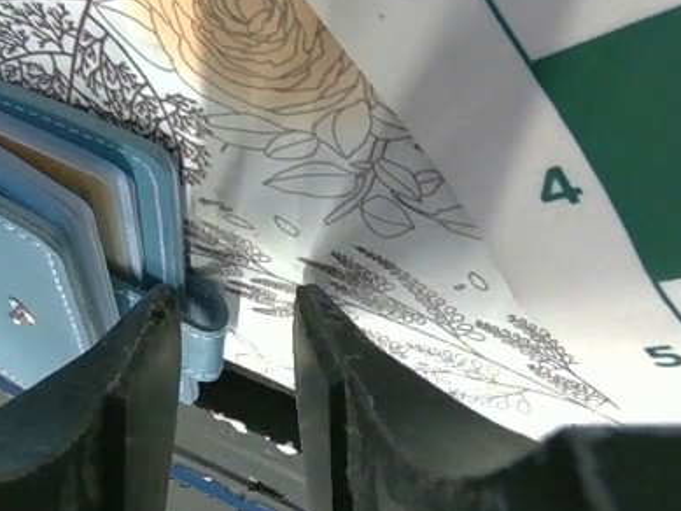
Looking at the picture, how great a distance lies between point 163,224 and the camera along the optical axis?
14.0cm

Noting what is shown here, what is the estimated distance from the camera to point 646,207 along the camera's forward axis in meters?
0.103

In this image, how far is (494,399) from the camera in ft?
0.514

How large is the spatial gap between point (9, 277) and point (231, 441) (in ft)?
0.333

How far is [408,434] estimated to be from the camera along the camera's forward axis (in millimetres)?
80

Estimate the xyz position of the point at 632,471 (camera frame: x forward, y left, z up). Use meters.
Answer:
(0.035, -0.012, -0.009)

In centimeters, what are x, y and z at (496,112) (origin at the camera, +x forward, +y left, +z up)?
(10.0, -2.0, 1.9)

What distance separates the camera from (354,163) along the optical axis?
0.119 m

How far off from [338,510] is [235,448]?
0.149 m

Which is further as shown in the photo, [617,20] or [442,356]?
[442,356]

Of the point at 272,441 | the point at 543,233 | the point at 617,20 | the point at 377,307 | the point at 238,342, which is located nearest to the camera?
the point at 617,20

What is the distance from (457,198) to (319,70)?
29mm

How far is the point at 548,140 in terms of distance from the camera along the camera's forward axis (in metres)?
0.100

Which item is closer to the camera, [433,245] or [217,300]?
[433,245]

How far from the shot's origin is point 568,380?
0.142 metres

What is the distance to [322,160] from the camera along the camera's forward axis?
0.121 metres

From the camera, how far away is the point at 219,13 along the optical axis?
0.104m

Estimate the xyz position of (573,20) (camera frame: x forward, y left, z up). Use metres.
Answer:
(0.086, -0.026, 0.026)

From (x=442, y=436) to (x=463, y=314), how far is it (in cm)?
6.0

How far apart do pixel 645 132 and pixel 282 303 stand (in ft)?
0.276

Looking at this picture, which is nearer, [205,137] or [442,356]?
[205,137]

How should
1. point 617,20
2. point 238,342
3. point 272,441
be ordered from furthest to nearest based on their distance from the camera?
1. point 272,441
2. point 238,342
3. point 617,20
